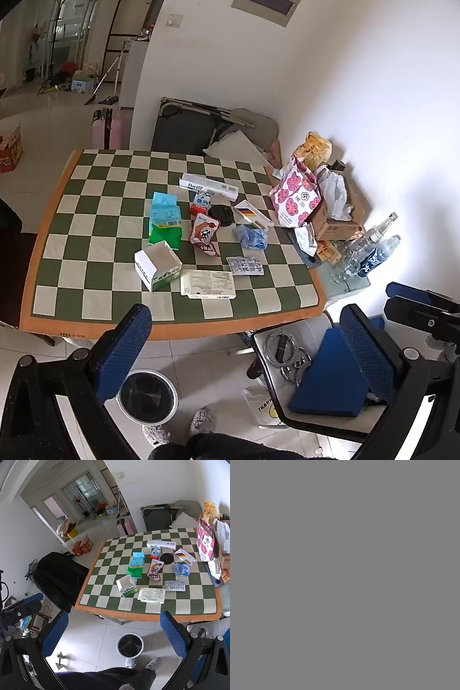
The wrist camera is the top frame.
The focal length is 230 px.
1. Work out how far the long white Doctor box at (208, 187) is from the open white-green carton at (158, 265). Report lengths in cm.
39 cm
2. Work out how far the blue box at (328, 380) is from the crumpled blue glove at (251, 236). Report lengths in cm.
62 cm
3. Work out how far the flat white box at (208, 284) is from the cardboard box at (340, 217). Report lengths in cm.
50 cm
